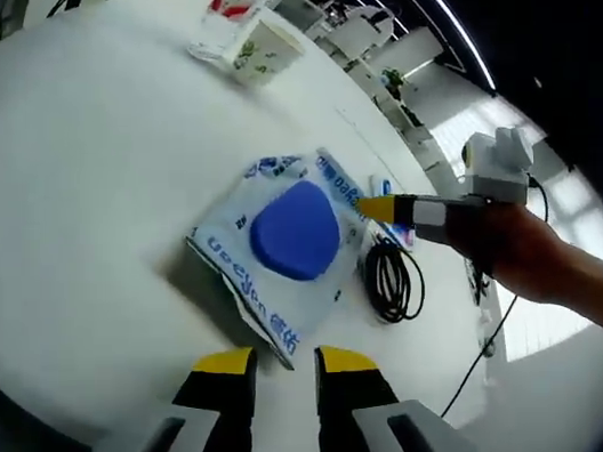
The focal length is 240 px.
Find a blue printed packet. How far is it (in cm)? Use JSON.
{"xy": [283, 309], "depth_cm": 16.1}
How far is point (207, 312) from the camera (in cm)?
13.5
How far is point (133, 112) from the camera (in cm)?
14.1
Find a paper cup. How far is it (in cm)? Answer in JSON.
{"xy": [271, 49], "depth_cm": 20.0}
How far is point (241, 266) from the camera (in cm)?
14.3
